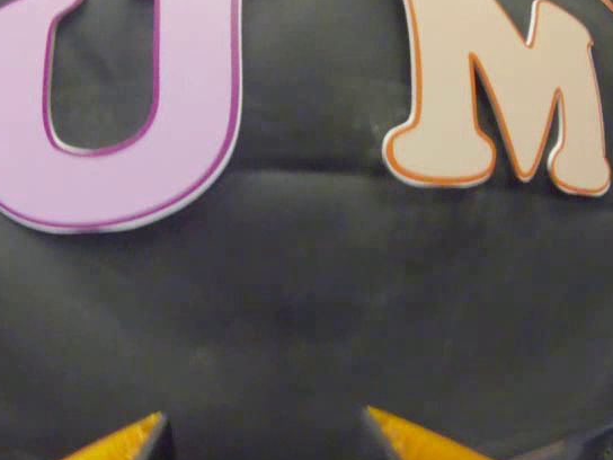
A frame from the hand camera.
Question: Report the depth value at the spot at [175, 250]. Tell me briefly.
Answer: Along the camera's viewing axis, the spot at [175, 250] is 28.0 centimetres out.

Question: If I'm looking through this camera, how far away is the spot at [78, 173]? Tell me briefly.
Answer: The depth of the spot at [78, 173] is 25.8 centimetres.

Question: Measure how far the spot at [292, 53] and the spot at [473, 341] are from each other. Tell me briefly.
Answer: The distance of the spot at [292, 53] from the spot at [473, 341] is about 34.9 centimetres.

